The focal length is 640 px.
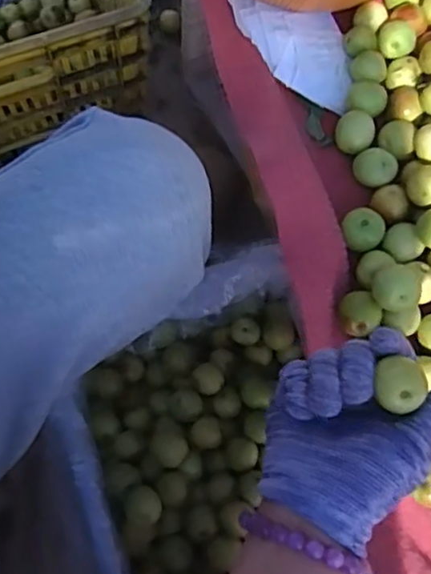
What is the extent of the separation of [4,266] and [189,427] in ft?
1.105

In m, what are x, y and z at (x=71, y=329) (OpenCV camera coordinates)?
(-0.092, 0.027, 0.410)

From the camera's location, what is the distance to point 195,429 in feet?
2.167

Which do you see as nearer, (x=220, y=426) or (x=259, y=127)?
(x=259, y=127)

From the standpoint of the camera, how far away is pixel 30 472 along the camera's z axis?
0.771 m

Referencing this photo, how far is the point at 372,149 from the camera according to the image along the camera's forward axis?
0.529m

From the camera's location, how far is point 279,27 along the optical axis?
0.561 meters

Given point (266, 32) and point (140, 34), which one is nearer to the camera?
point (266, 32)

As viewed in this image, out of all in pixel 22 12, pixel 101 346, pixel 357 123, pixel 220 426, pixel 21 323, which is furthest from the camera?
pixel 22 12

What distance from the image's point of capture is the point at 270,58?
0.556m

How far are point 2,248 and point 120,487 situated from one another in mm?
318

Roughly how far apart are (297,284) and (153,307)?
0.111 metres

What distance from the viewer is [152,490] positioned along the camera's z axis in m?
0.626

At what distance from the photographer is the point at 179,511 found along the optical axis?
2.117ft

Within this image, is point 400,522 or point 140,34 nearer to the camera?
point 400,522

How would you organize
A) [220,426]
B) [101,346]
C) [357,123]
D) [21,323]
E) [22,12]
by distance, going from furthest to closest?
1. [22,12]
2. [220,426]
3. [357,123]
4. [101,346]
5. [21,323]

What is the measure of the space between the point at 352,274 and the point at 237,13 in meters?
0.251

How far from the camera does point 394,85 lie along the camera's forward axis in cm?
56.5

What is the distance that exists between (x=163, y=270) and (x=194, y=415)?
27.6cm

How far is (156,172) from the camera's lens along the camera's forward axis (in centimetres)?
39.7

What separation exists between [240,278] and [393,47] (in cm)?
25.6

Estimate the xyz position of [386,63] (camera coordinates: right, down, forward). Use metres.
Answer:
(0.152, -0.200, 0.570)

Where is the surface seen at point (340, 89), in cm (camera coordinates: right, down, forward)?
(11.1, -17.6, 56.8)
